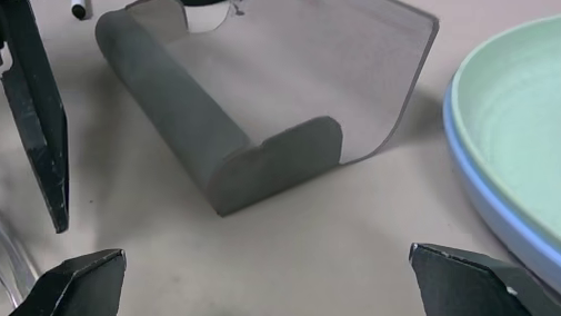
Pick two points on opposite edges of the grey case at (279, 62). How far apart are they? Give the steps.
Real size ≈ 9.9 cm
Edges: (157, 128), (396, 0)
Size in pixels = √((396 - 157)² + (128 - 0)²) = 271 px
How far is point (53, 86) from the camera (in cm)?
15.2
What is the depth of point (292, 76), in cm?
22.1
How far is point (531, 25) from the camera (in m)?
0.192
